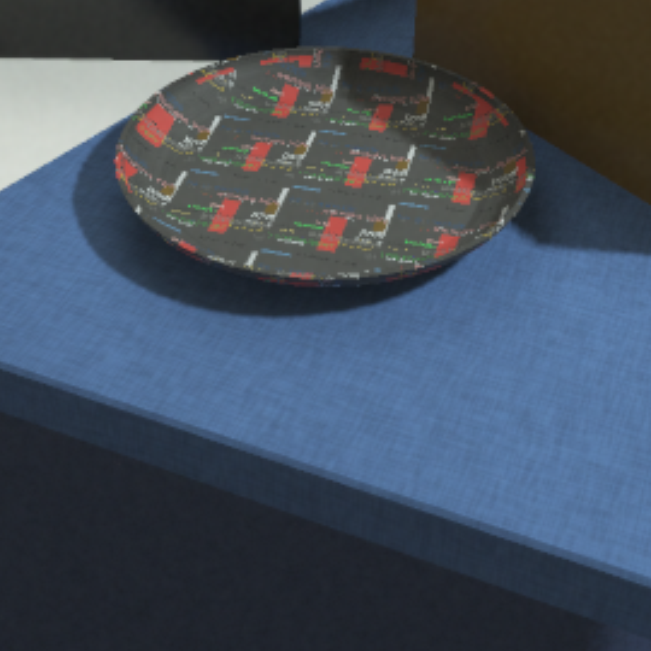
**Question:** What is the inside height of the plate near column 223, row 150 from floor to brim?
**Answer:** Approximately 18 mm

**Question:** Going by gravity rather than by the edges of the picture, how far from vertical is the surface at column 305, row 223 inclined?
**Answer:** Approximately 90 deg

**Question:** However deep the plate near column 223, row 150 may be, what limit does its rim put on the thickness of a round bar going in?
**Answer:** Approximately 186 mm

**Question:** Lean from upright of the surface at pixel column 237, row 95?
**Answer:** Approximately 59 deg

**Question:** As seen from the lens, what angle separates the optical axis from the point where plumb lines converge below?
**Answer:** Approximately 48 deg

